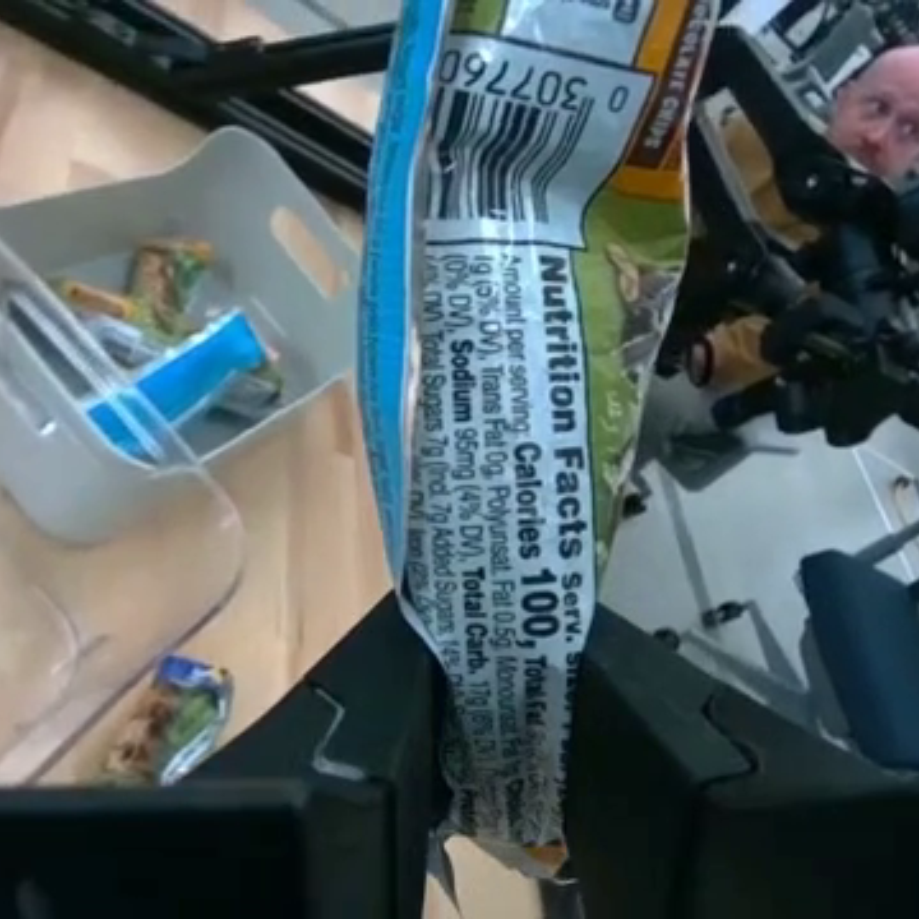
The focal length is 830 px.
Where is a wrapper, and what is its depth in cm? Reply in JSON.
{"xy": [524, 246], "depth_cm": 8.6}
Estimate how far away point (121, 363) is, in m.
0.37
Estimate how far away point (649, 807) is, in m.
0.07
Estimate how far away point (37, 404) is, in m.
0.29
